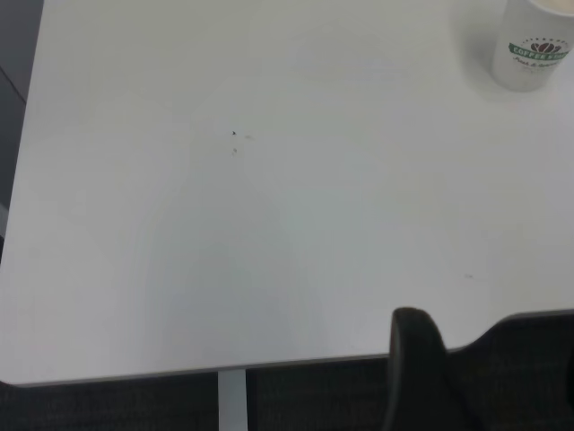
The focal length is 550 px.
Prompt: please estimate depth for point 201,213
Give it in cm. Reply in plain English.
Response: I'd say 55.0 centimeters.

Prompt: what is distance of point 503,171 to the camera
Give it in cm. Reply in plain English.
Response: Point 503,171 sits about 56.2 centimeters away.

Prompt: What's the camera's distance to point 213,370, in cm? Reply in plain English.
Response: It's roughly 49.1 centimeters from the lens.

